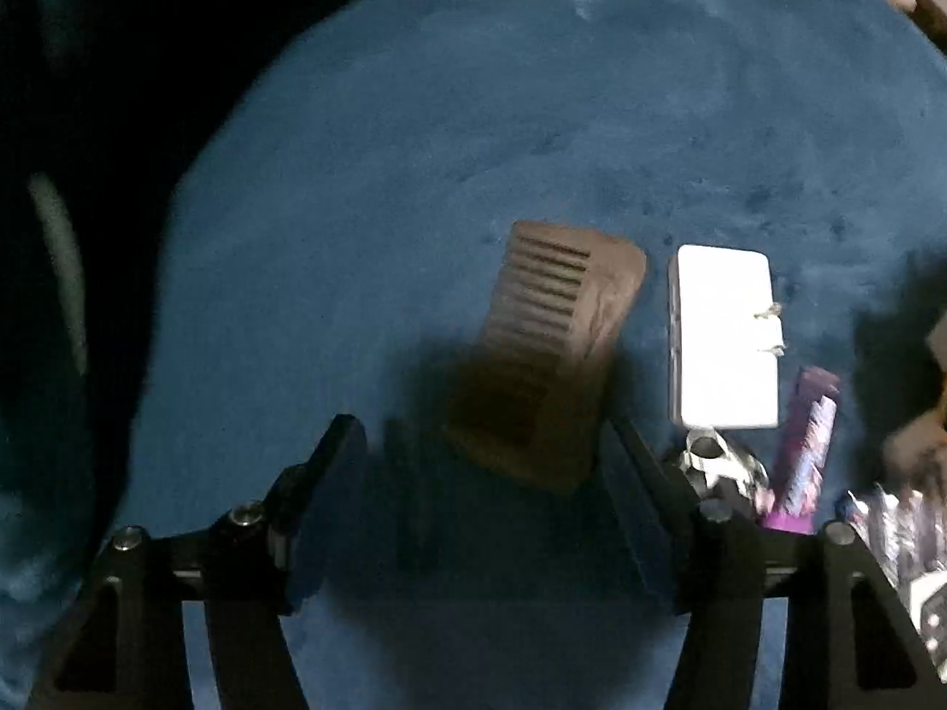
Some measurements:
[request] Which way would a fan aimed from the wooden comb at the white charger push the air, right or left as seen by the camera?
[reply] right
[request] Someone directly behind the camera, looking where it looks, wants to face the white charger. Should they turn left or right?
[reply] right
